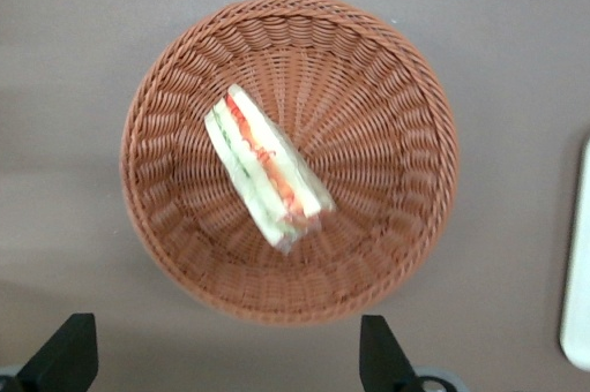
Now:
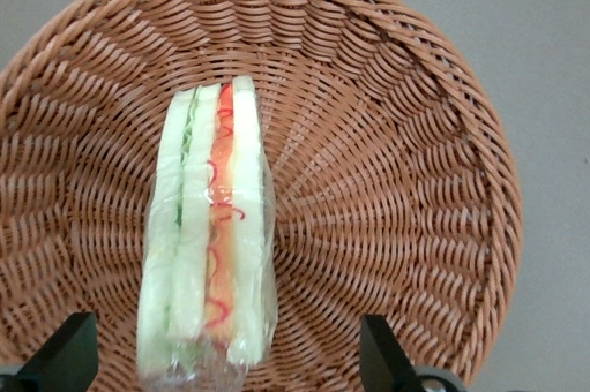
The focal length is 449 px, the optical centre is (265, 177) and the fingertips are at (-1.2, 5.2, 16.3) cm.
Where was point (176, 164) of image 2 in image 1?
[228, 151]
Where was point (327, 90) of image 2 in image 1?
[314, 61]
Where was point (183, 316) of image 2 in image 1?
[276, 210]
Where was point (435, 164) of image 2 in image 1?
[392, 88]
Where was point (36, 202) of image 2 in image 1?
[174, 222]
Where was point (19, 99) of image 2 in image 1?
[135, 173]
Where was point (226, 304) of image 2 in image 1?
[290, 194]
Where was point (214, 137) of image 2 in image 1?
[237, 126]
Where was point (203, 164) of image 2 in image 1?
[241, 142]
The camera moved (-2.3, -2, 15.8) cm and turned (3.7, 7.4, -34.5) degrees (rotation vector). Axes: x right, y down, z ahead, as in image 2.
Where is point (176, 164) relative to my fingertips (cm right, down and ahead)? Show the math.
Same point in image 1: (228, 151)
Lens distortion: small
Corrected for the turn = (228, 151) rotated by (-3.7, -7.4, 34.5) degrees = (186, 144)
Disparity in y = 144 - 164 = -20 px
Pixels from centre = 144 - 177 = -33 px
Depth = (focal length × move down - pixels from centre × move ahead) / disparity = (449 × (-2) - (-33) × 15.8) / (-20) = (-898 - (-521.4)) / (-20) = -376.6 / (-20) = 18.8 cm
Right of the camera = (x - centre x) × depth / focal length = (176 - 265) × 18.8 / 449 = -3.7 cm
Down from the camera = (y - centre y) × depth / focal length = (164 - 177) × 18.8 / 449 = -0.5 cm
Offset = (right, down, depth) - fingertips = (-3.7, -0.5, 18.8) - (-1.2, 5.2, 16.3) = (-2.5, -5.7, 2.5) cm
Between the fingers? no
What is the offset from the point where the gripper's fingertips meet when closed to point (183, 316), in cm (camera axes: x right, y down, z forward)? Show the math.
Same point in image 1: (276, 210)
Lens distortion: small
Corrected for the turn = (276, 210) rotated by (-3.7, -7.4, 34.5) degrees = (192, 221)
Disparity in y = 221 - 316 = -95 px
Pixels from centre = 221 - 177 = 44 px
Depth = (focal length × move down - pixels from centre × move ahead) / disparity = (449 × (-2) - 44 × 15.8) / (-95) = (-898 - 695.2) / (-95) = -1593.2 / (-95) = 16.8 cm
Right of the camera = (x - centre x) × depth / focal length = (183 - 265) × 16.8 / 449 = -3.1 cm
Down from the camera = (y - centre y) × depth / focal length = (316 - 177) × 16.8 / 449 = 5.2 cm
Offset = (right, down, depth) - fingertips = (-3.1, 5.2, 16.8) - (-1.2, 5.2, 16.3) = (-1.9, 0.0, 0.5) cm
Between the fingers? yes
